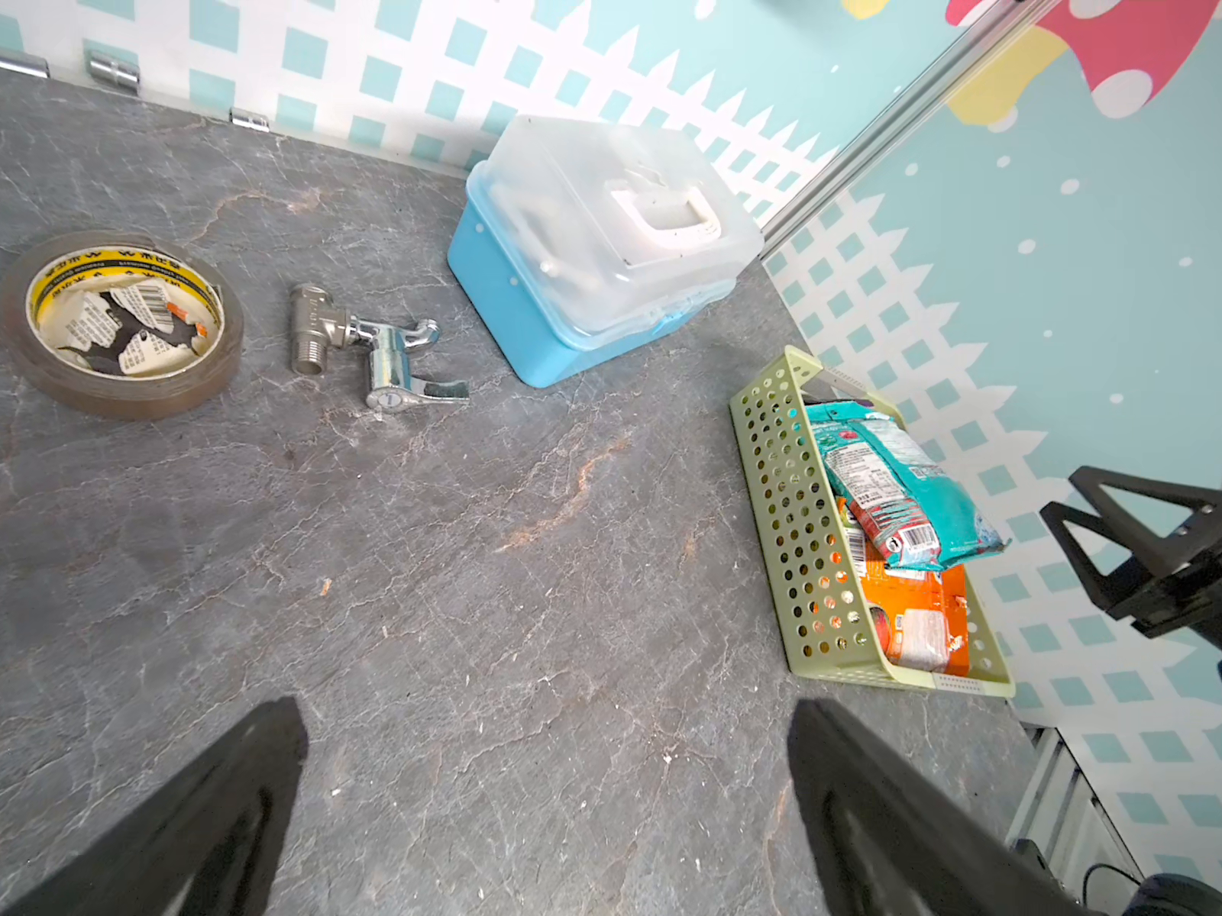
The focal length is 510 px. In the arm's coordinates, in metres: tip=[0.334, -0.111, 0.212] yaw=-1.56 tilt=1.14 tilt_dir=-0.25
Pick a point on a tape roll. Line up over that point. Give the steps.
Tape roll: at (74, 265)
Going straight down, the gripper lands at: (328, 785)
Gap right in the image ≈ -0.180 m
Gap up in the image ≈ 0.210 m
Image right, in the arm's axes = (cos(yaw), sin(yaw)) = (cos(-1.56), sin(-1.56)) = (0.011, -1.000)
Image up, in the arm's axes = (-sin(yaw), cos(yaw)) = (1.000, 0.011)
Move = gap right × image right + gap up × image up = -0.180 × (0.011, -1.000) + 0.210 × (1.000, 0.011) = (0.208, 0.182) m
Target = tip + move = (0.334, -0.111) + (0.208, 0.182) = (0.542, 0.071) m
Length of the move = √(0.208² + 0.182²) = 0.276 m
Lined up to begin with (within 0.02 m)? 0.276 ≥ 0.02, so no
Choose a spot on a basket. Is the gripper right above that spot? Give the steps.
Basket: at (802, 532)
Going straight down, the gripper lands at: (328, 785)
Gap right in the image ≈ 0.351 m
Gap up in the image ≈ 0.182 m
Image right, in the arm's axes = (cos(yaw), sin(yaw)) = (cos(-1.56), sin(-1.56)) = (0.011, -1.000)
Image up, in the arm's axes = (-sin(yaw), cos(yaw)) = (1.000, 0.011)
Move = gap right × image right + gap up × image up = 0.351 × (0.011, -1.000) + 0.182 × (1.000, 0.011) = (0.186, -0.349) m
Target = tip + move = (0.334, -0.111) + (0.186, -0.349) = (0.520, -0.460) m
Length of the move = √(0.186² + (-0.349)²) = 0.395 m
Lined up (within 0.02 m)? 0.395 ≥ 0.02, so no
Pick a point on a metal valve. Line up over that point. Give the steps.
Metal valve: at (324, 326)
Going straight down, the gripper lands at: (328, 785)
Gap right in the image ≈ -0.059 m
Gap up in the image ≈ 0.227 m
Image right, in the arm's axes = (cos(yaw), sin(yaw)) = (cos(-1.56), sin(-1.56)) = (0.011, -1.000)
Image up, in the arm's axes = (-sin(yaw), cos(yaw)) = (1.000, 0.011)
Move = gap right × image right + gap up × image up = -0.059 × (0.011, -1.000) + 0.227 × (1.000, 0.011) = (0.226, 0.061) m
Target = tip + move = (0.334, -0.111) + (0.226, 0.061) = (0.560, -0.050) m
Length of the move = √(0.226² + 0.061²) = 0.234 m
Lined up to begin with (within 0.02 m)? 0.234 ≥ 0.02, so no
